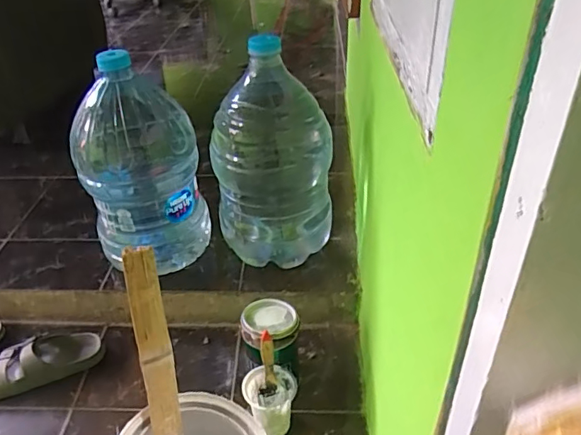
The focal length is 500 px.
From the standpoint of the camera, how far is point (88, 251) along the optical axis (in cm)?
119.1

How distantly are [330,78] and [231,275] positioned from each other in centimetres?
128.2

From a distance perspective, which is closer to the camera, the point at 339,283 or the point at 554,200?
the point at 554,200

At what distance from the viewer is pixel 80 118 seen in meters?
0.99

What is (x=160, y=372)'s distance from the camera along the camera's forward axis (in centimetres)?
34.0

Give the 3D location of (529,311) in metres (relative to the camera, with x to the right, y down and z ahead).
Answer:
(0.136, 0.054, 0.294)

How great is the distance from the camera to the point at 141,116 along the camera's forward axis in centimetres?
109.2

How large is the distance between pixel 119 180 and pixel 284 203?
0.32 m

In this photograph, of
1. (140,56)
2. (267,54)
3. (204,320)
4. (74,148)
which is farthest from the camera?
(140,56)

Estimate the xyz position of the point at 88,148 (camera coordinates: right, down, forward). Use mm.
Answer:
(-427, -147, 1039)

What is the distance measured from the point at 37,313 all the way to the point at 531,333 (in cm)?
109.8

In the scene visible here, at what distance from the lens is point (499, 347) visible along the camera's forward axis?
311mm

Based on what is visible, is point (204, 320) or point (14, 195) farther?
point (14, 195)

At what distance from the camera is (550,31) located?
0.25 m

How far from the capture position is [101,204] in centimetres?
101.3

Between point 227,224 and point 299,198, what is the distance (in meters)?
0.22

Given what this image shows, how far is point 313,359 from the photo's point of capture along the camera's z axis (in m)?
1.01

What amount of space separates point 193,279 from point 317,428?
420 millimetres

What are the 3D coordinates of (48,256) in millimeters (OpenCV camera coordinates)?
(-590, 94, 1194)

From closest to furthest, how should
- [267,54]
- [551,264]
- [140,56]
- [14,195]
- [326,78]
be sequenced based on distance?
[551,264]
[267,54]
[14,195]
[326,78]
[140,56]

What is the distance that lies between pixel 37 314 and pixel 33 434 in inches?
11.98

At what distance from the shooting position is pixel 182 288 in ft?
3.59

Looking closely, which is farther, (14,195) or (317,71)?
(317,71)
